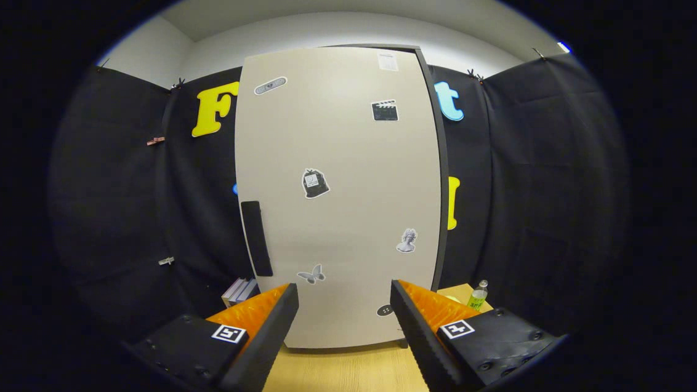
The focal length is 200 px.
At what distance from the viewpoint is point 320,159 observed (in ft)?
0.939

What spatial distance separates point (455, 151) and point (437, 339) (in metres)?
0.932

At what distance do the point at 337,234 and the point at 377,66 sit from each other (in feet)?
1.090

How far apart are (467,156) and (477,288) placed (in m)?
0.666

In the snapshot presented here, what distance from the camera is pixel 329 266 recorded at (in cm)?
30.5

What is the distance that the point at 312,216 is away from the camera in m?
0.294

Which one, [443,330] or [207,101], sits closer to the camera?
[443,330]

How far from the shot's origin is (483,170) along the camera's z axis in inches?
32.71

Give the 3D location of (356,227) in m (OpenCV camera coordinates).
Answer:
(0.013, 0.055, 0.303)

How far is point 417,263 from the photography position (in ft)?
1.050

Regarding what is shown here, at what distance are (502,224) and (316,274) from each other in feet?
3.095

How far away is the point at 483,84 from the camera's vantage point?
0.787 m

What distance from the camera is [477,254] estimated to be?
866 mm

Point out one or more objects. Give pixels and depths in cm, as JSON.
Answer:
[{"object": "shoe cabinet door", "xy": [337, 199], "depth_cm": 29.5}]

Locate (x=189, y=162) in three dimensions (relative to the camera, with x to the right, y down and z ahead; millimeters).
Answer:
(-668, -167, 652)

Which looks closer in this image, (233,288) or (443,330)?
(443,330)

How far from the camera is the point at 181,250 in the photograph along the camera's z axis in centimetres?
64.6

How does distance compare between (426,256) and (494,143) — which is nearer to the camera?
(426,256)
